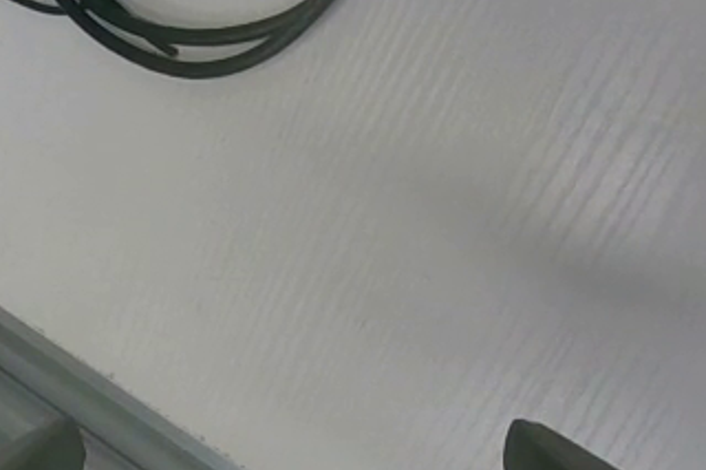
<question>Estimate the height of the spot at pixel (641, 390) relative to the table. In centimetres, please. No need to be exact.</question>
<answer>0cm</answer>
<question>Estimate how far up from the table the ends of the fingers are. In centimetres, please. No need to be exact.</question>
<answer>13cm</answer>
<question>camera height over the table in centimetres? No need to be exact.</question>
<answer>26cm</answer>
